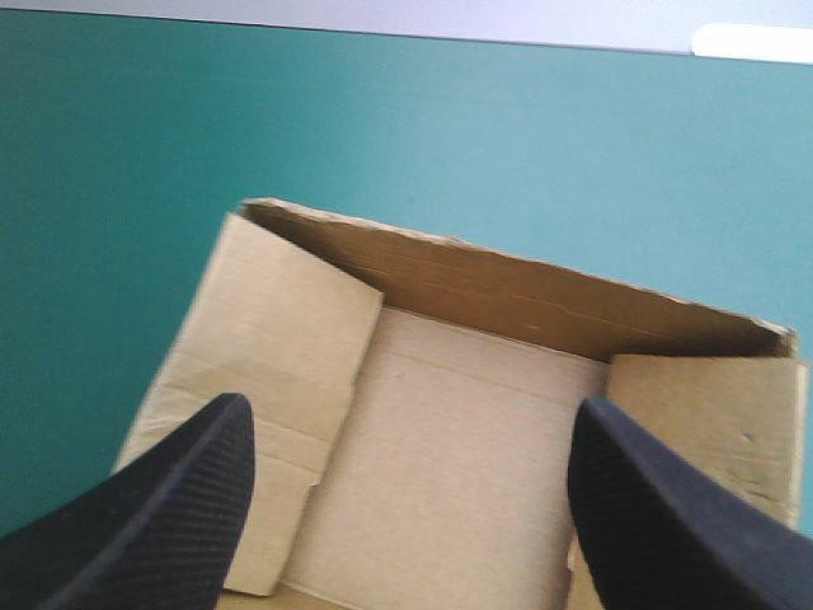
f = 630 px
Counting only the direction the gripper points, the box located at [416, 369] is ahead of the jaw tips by 242 millimeters.
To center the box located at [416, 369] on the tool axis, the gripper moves 5 millimeters right and 120 millimeters down.
